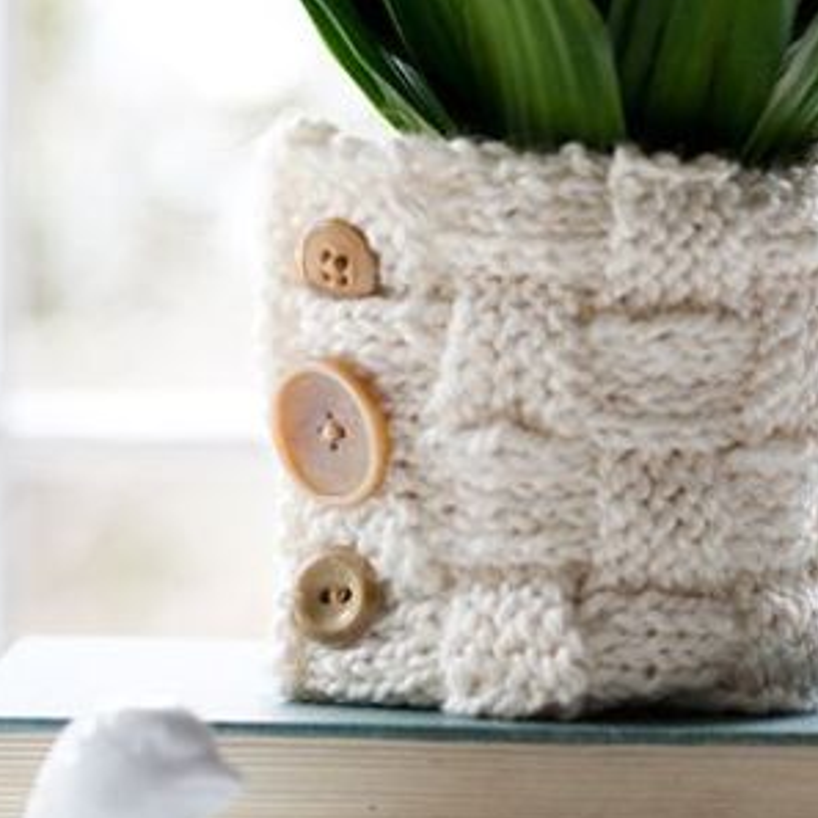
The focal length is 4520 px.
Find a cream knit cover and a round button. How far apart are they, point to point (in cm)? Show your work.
Cream knit cover: at (585, 420), depth ≈ 89.7 cm
Round button: at (331, 431), depth ≈ 91.8 cm
Offset across the image ≈ 5.1 cm
Depth offset = 91.8 - 89.7 = 2.1 cm
Straight-line distance = √(offset across the image² + depth offset²) = √(5.1² + 2.1²) = 5.5 cm
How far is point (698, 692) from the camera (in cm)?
90.8
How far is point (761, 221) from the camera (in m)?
0.896
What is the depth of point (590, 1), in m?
0.871
